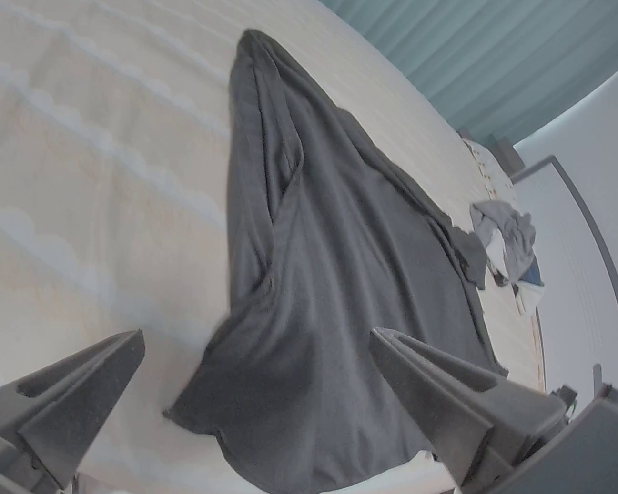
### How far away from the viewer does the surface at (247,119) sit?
Estimated at 0.191 meters.

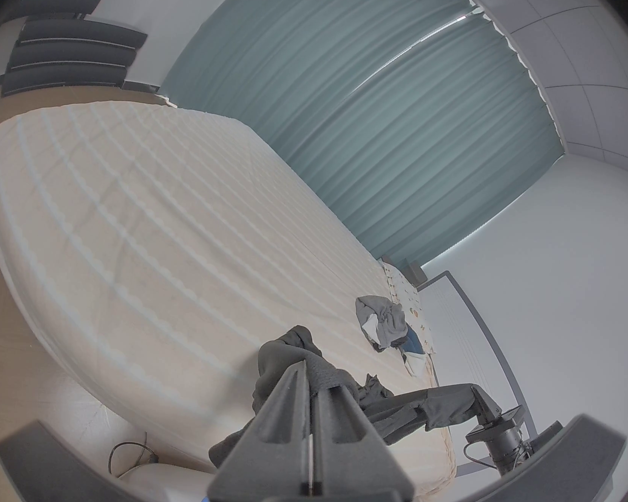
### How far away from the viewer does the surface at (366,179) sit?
Estimated at 1.616 meters.

